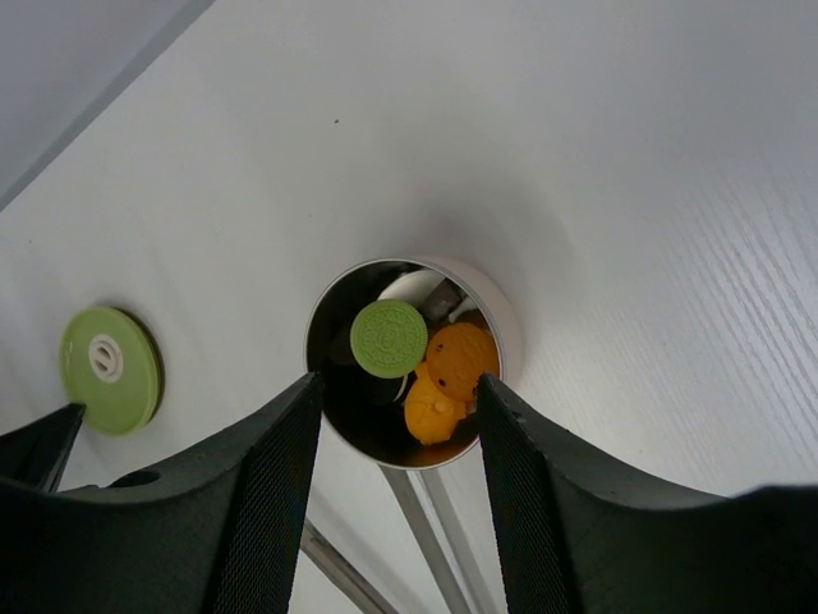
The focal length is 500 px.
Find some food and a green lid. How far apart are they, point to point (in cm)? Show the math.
Food: pixel (432, 415), depth ≈ 28.3 cm
Green lid: pixel (387, 335), depth ≈ 28.4 cm
Gap across the image ≈ 5.1 cm
Depth gap = 28.4 - 28.3 = 0.1 cm
Total distance = √(gap across the image² + depth gap²) = √(5.1² + 0.1²) = 5.1 cm
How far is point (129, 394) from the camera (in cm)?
42.7
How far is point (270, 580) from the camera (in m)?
0.093
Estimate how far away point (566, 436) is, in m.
0.098
